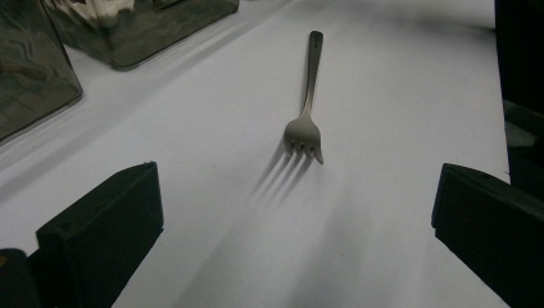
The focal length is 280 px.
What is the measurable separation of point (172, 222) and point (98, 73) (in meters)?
0.130

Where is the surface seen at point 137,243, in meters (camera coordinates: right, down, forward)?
(-0.037, 0.024, 0.075)

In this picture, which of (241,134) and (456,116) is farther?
(456,116)

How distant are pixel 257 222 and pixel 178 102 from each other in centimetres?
10.0

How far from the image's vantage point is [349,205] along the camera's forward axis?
152 millimetres

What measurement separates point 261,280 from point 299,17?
26.8 cm

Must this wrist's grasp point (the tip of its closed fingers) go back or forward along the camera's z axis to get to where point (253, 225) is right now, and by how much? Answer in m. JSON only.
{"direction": "forward", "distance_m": 0.024}

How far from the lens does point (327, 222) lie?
5.66 inches

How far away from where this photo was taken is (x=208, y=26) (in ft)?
0.829

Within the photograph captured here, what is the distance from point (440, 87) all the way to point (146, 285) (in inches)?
10.44

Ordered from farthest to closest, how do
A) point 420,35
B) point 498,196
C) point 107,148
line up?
1. point 420,35
2. point 107,148
3. point 498,196

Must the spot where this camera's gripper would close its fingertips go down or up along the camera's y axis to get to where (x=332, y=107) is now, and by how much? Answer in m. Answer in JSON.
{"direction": "up", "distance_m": 0.042}

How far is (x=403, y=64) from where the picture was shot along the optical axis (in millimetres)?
263

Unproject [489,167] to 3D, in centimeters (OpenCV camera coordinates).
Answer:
(14.8, 0.9, 18.8)

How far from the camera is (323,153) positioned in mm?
174

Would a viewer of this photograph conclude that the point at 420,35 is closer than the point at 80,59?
No

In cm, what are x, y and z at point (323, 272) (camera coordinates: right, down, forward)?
(2.4, 5.4, 12.7)

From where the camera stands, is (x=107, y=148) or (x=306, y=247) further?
(x=107, y=148)

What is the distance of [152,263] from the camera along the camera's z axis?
11.9 cm

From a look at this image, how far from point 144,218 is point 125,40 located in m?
0.155

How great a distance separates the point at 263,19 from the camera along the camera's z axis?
28.0 cm

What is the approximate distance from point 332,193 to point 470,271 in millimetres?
76

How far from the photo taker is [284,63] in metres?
0.233

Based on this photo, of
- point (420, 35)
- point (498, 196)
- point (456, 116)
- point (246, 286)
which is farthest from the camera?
point (420, 35)

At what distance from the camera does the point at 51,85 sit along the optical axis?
0.505 ft

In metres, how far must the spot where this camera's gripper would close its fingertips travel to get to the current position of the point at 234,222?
0.045

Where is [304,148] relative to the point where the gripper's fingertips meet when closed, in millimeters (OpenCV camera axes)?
(11, -11, 59)
